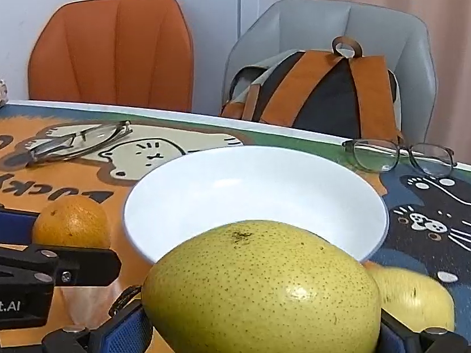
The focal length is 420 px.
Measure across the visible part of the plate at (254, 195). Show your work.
Real size: about 20.6 cm
Edge pixels: (124, 205), (383, 202)
Size in the image = sqrt((383 - 124)^2 + (205 - 202)^2) = 259 px
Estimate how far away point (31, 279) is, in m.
0.134
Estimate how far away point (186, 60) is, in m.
1.065
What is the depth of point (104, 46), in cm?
109.3
